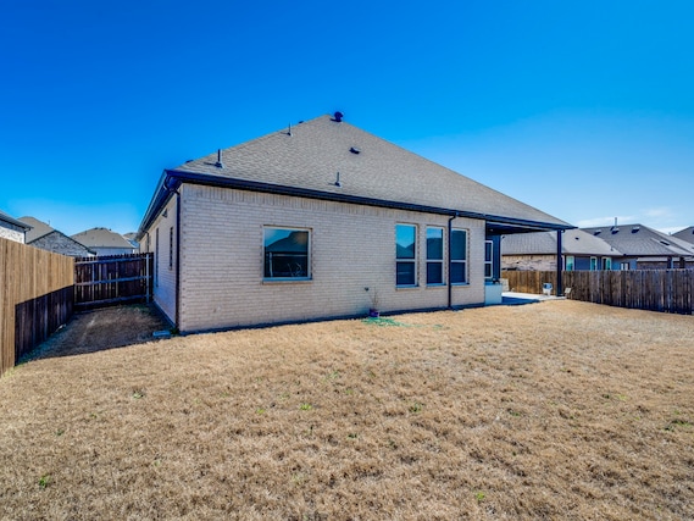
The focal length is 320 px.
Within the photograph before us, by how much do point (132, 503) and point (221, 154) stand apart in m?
7.50

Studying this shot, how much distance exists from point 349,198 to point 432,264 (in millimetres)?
4159

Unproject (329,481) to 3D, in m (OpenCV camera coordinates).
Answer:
(-0.13, 1.64, 2.35)

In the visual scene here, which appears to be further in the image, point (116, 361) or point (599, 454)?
point (116, 361)

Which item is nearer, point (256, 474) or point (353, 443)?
point (256, 474)

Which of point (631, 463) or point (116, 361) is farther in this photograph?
point (116, 361)

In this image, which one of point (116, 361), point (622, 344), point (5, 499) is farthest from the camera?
point (622, 344)

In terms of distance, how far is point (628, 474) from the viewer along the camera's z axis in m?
2.48

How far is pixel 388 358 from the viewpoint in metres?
5.42

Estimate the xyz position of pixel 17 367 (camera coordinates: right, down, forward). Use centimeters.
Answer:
(-494, 161, 474)

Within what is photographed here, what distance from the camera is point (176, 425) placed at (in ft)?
10.2

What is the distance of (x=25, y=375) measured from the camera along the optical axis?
4.44 metres

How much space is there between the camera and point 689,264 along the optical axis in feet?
109

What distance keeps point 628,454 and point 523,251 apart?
970 inches

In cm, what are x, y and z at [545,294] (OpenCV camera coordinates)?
(1026, 176, 1635)

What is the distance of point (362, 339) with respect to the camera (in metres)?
6.63

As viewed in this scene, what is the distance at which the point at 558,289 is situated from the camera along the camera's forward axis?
15630 mm

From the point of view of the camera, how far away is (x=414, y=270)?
10.6 m

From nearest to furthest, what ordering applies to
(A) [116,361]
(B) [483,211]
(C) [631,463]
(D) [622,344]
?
(C) [631,463], (A) [116,361], (D) [622,344], (B) [483,211]

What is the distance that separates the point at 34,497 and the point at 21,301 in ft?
14.6

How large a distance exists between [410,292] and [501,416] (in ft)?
23.1

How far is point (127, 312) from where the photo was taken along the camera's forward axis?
32.8ft

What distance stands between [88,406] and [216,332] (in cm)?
354
